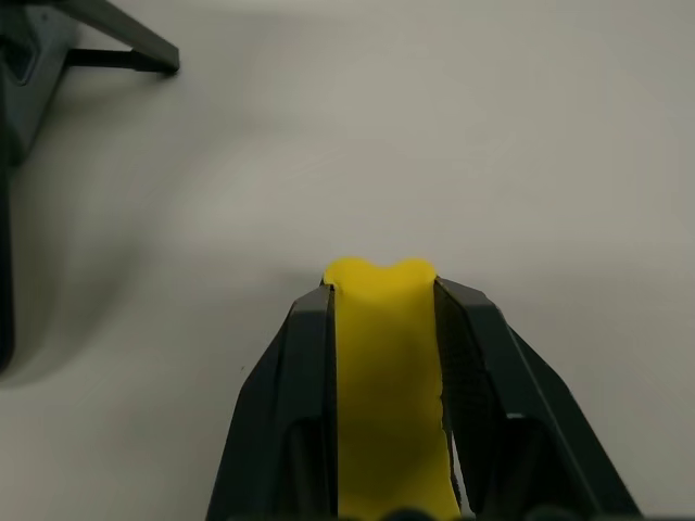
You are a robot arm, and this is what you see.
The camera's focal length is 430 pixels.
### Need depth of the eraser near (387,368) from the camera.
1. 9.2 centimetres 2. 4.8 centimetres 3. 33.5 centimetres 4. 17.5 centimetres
1. 9.2 centimetres

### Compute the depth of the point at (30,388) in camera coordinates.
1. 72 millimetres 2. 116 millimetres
2. 116 millimetres

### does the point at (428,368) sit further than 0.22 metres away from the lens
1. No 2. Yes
1. No

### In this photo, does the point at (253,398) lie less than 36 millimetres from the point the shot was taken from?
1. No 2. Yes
1. No

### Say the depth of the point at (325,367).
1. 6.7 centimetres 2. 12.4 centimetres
1. 6.7 centimetres

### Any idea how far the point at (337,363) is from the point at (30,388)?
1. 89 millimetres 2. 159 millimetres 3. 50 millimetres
1. 89 millimetres

